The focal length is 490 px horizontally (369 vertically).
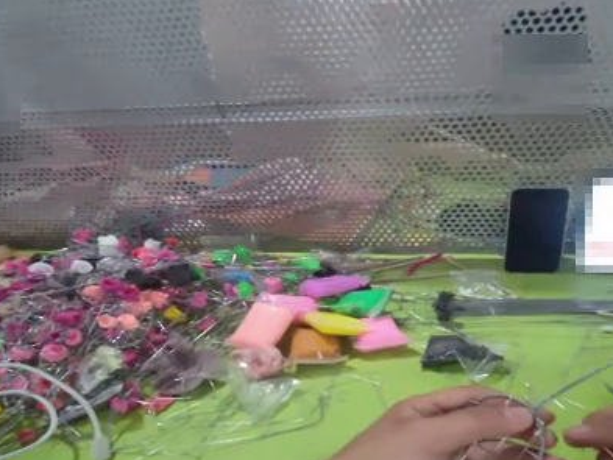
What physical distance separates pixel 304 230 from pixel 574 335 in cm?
52.6

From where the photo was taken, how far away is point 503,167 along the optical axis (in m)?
0.96

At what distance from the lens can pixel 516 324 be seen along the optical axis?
508 millimetres

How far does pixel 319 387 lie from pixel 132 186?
0.78 meters

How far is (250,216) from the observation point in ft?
2.90

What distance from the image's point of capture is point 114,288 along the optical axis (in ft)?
1.65

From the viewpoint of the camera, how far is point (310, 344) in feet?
1.55

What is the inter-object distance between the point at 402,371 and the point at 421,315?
0.12 metres

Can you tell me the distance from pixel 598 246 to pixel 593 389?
0.29 meters

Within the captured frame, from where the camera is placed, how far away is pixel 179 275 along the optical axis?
0.55 meters

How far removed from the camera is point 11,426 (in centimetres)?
41.2

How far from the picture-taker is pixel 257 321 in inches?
19.78

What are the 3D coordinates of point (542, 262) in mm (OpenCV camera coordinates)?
(309, 55, 617)

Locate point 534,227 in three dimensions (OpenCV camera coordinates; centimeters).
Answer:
(29.3, -0.4, 61.4)

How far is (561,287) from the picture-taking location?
0.58 metres

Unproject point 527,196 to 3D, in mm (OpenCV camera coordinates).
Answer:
(279, -55, 611)
